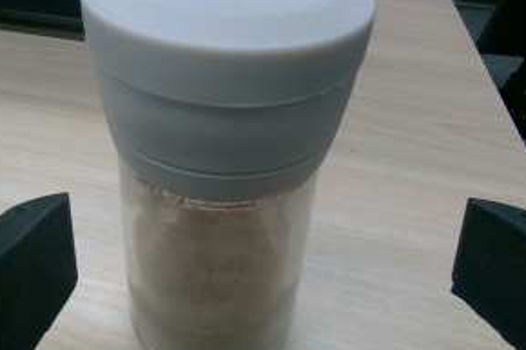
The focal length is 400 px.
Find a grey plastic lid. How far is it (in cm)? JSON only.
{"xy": [227, 44], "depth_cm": 8.3}
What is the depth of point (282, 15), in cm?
9.3
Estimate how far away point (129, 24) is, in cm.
8.7
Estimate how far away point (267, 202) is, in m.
0.116
